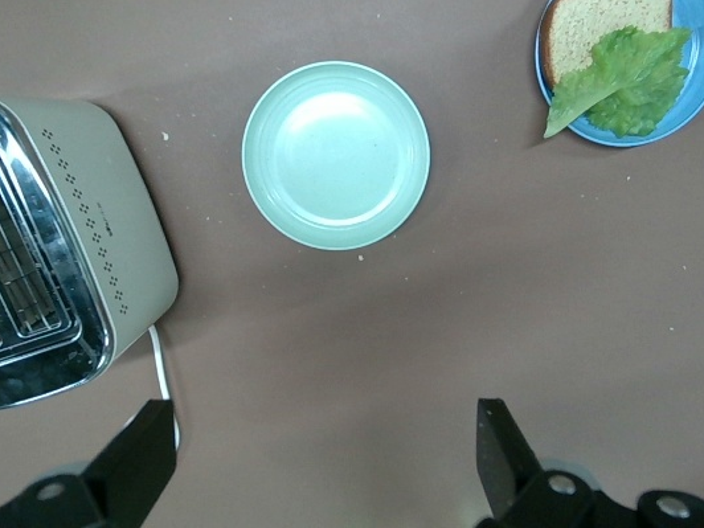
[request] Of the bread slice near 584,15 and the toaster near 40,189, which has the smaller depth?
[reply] toaster
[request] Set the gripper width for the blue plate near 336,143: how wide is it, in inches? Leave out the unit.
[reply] 7.8
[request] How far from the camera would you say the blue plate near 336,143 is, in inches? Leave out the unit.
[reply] 21.9
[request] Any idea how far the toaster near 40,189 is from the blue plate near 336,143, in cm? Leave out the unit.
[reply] 28.2
